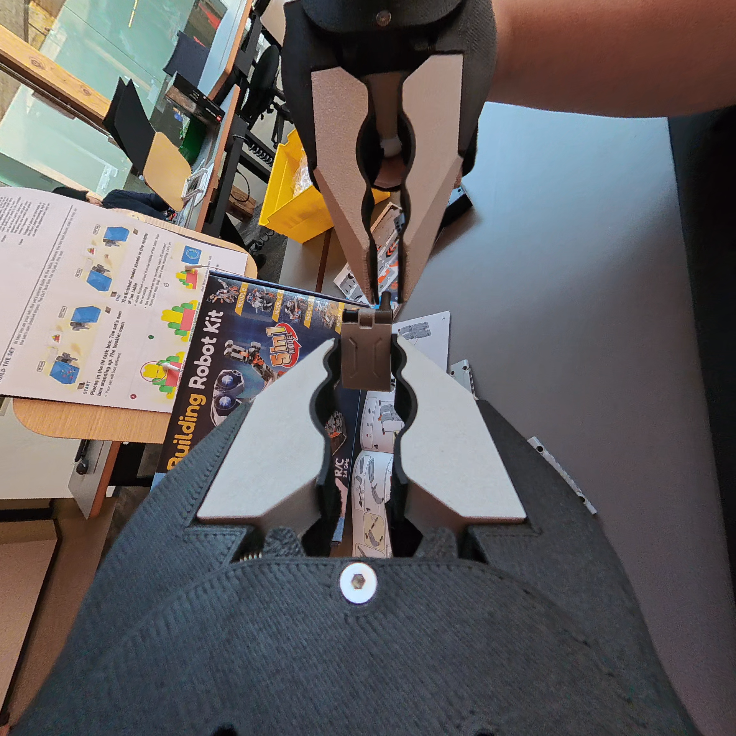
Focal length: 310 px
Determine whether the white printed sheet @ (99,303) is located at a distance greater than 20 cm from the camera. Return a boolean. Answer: True
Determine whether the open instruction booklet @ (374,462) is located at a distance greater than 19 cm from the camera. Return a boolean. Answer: True
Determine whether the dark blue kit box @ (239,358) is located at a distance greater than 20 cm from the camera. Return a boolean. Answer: True
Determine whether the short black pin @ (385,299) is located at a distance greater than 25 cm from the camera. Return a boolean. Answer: False
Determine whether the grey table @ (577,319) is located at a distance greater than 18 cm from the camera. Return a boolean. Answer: True
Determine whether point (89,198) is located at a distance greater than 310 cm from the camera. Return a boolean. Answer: False
